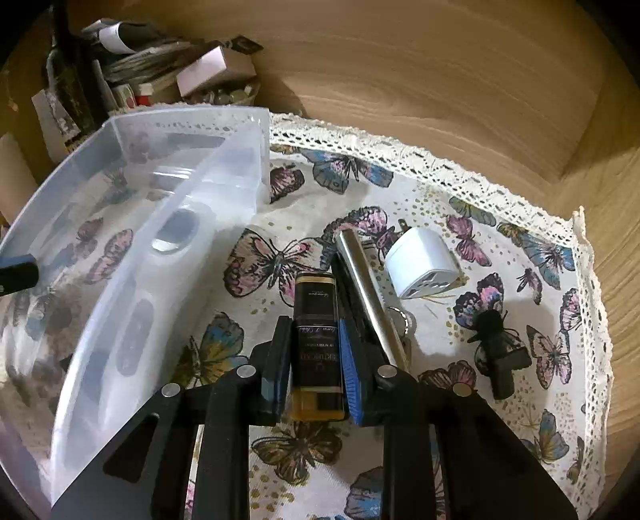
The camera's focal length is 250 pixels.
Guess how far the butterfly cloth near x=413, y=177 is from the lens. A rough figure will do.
21 cm
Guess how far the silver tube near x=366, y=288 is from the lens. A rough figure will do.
13 cm
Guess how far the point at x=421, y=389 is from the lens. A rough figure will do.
7 cm
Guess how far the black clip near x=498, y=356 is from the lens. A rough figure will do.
11 cm
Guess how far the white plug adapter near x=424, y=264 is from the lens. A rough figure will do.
12 cm
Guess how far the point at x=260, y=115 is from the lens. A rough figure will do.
12 cm
